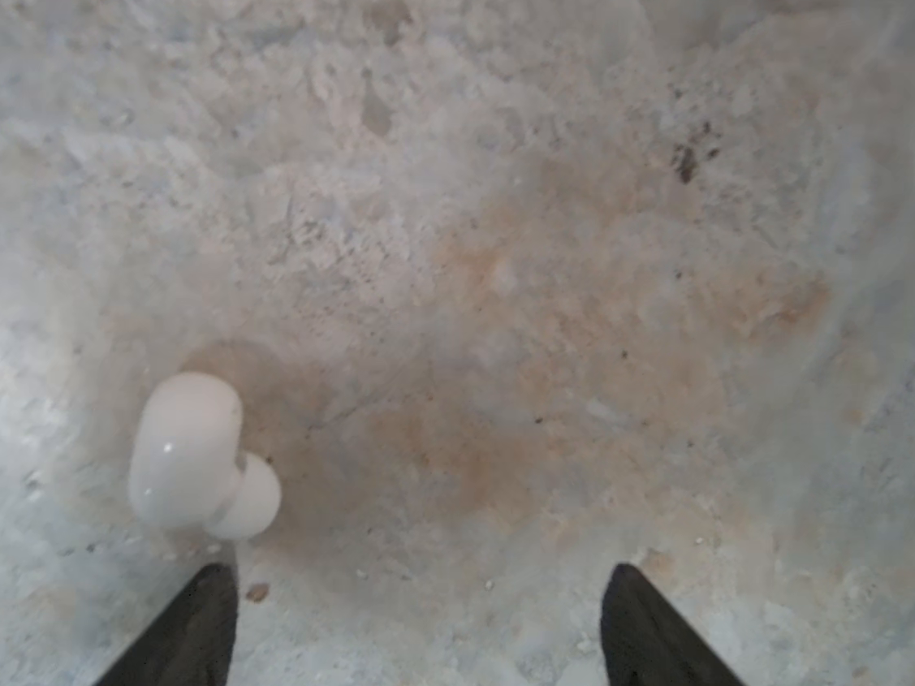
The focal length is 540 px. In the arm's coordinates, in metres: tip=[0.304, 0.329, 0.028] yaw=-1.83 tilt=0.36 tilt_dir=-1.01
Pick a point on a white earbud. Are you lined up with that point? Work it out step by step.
White earbud: at (195, 482)
Going straight down, the gripper lands at: (386, 554)
Gap right in the picture ≈ -0.033 m
Gap up in the picture ≈ 0.021 m
Picture right, in the arm's axes = (cos(yaw), sin(yaw)) = (cos(-1.83), sin(-1.83)) = (-0.256, -0.967)
Picture up, in the arm's axes = (-sin(yaw), cos(yaw)) = (0.967, -0.256)
Move = gap right · picture right + gap up · picture up = -0.033 · (-0.256, -0.967) + 0.021 · (0.967, -0.256) = (0.029, 0.027) m
Goal = tip + move = (0.304, 0.329) + (0.029, 0.027) = (0.333, 0.356) m
Distance to move = √(0.029² + 0.027²) = 0.040 m
Lined up (within 0.02 m)? 0.040 ≥ 0.02, so no
